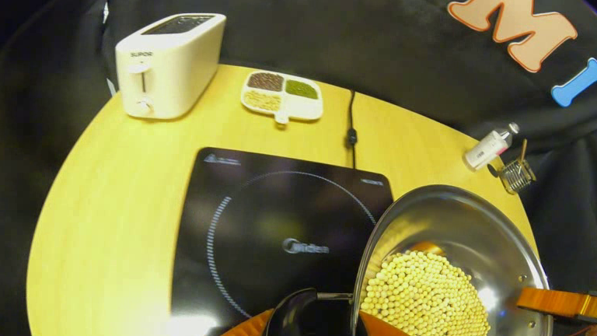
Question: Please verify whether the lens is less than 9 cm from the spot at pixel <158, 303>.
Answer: no

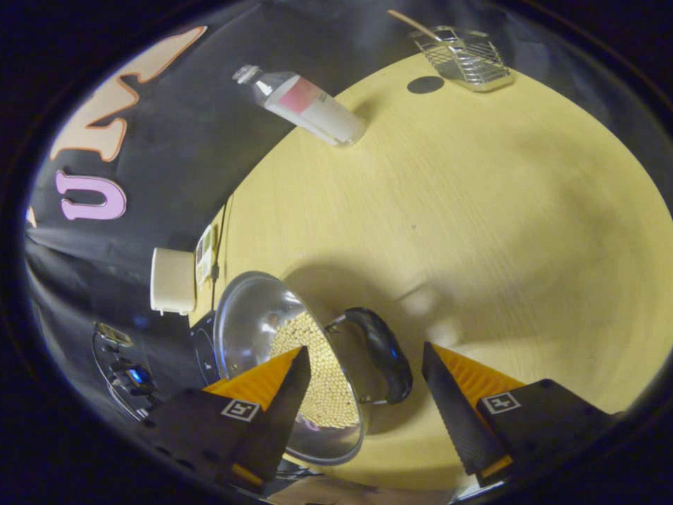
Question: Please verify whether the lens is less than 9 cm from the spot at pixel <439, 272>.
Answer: no

